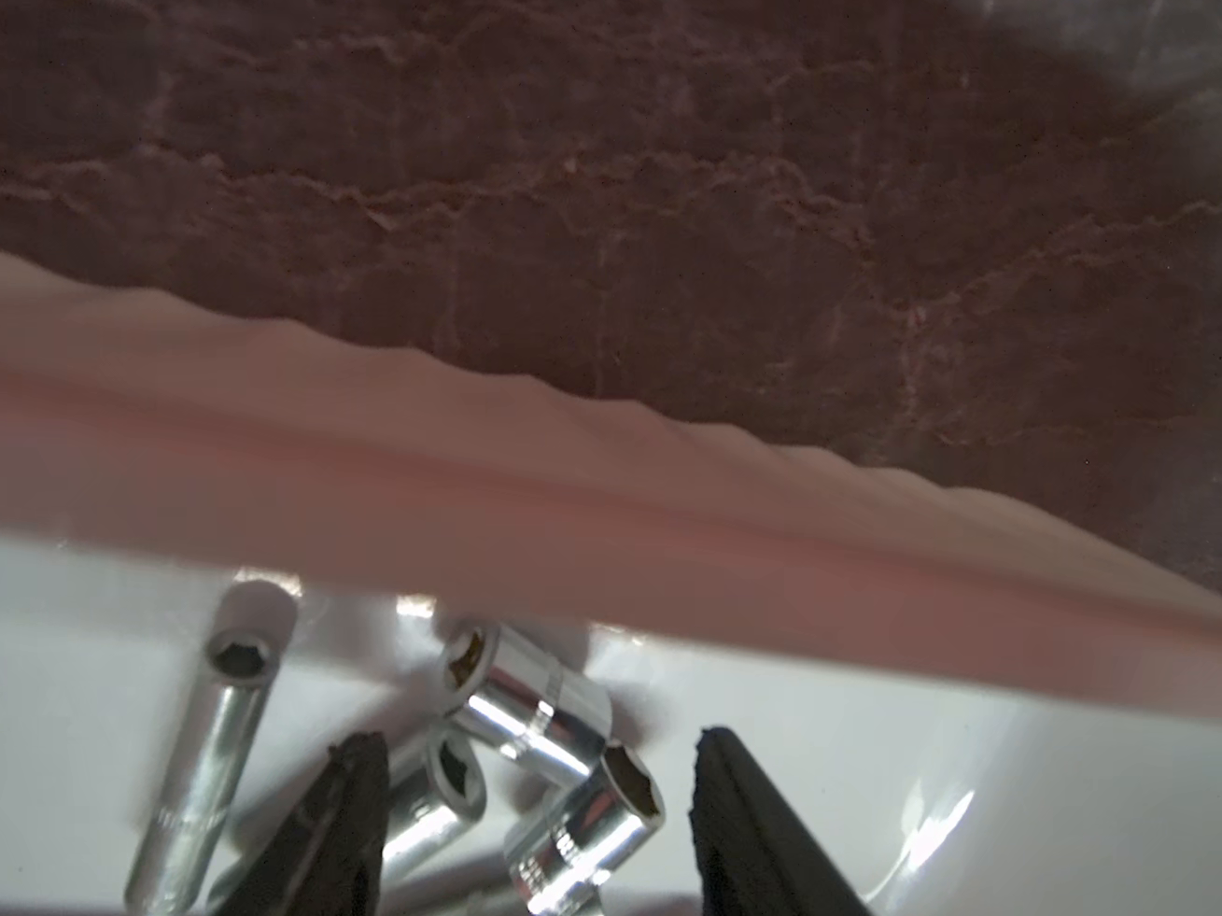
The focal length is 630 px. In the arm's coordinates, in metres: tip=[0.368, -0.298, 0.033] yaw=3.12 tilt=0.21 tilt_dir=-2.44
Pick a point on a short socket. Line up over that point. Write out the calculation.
Short socket: at (586, 828)
Spot straight below the gripper: (536, 745)
Gap right in the picture ≈ 0.009 m
Gap up in the picture ≈ -0.023 m
Picture right, in the arm's axes = (cos(yaw), sin(yaw)) = (cos(3.12), sin(3.12)) = (-1.000, 0.022)
Picture up, in the arm's axes = (-sin(yaw), cos(yaw)) = (-0.022, -1.000)
Move = gap right × picture right + gap up × picture up = 0.009 × (-1.000, 0.022) + (-0.023) × (-0.022, -1.000) = (-0.008, 0.023) m
Target = tip + move = (0.368, -0.298) + (-0.008, 0.023) = (0.360, -0.275) m
Distance to move = √((-0.008)² + 0.023²) = 0.024 m
Lined up before moving (within 0.02 m)? 0.024 ≥ 0.02, so no
